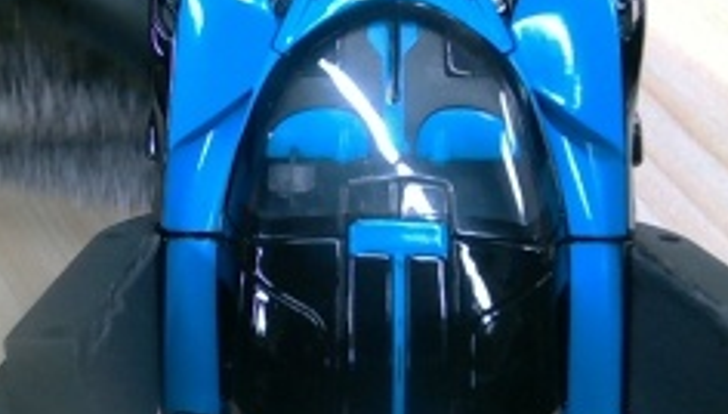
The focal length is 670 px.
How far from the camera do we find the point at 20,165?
14.5 centimetres

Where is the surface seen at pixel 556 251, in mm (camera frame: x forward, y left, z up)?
(83, -23, -5)

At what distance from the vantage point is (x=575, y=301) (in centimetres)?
8.3

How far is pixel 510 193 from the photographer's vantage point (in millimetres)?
81

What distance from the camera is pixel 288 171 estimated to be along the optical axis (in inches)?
3.18

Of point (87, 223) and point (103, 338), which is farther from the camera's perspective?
point (87, 223)

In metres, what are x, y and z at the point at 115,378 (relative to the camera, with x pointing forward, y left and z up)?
(0.069, 0.026, -0.018)

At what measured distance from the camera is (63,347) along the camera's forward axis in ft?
0.201

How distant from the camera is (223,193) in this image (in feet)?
0.266

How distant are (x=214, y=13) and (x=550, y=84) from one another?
1.65 inches

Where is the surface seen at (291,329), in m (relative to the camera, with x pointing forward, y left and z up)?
(0.078, 0.009, -0.014)

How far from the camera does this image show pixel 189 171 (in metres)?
0.081

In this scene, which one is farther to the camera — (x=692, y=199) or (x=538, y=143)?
(x=692, y=199)

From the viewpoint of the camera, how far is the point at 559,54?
83 millimetres

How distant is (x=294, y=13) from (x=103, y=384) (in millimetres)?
48

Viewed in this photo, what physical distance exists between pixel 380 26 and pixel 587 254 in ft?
0.123

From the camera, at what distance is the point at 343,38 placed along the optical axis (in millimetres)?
83

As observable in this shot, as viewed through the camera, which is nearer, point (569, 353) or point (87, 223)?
point (569, 353)

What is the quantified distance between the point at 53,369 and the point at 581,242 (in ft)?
0.199

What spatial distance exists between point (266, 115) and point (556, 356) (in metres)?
0.046

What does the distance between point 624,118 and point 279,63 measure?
0.140 feet
